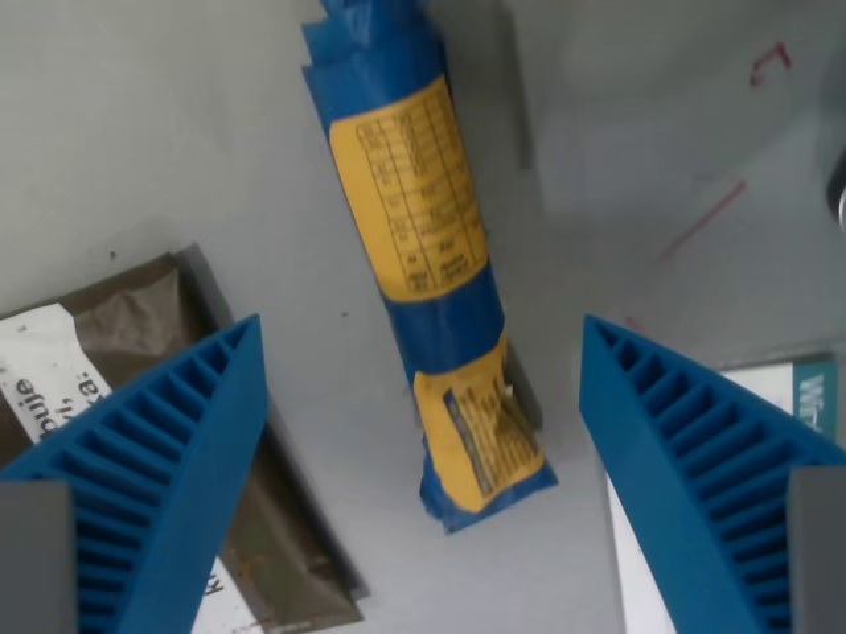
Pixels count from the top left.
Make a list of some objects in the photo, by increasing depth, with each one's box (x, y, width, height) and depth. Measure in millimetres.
1. blue yellow wrapped package: [304, 0, 253, 532]; 184 mm
2. brown chocolate package: [0, 256, 361, 377]; 278 mm

